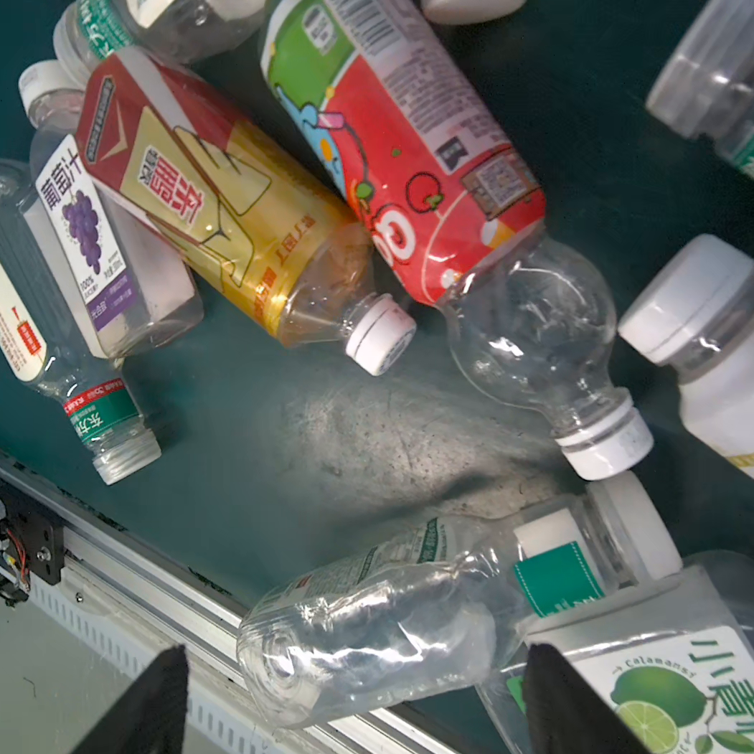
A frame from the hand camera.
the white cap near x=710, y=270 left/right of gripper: right
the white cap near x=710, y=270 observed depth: 0.150 meters
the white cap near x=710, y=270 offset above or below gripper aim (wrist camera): up: 0.058 meters
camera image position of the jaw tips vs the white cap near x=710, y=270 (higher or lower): lower
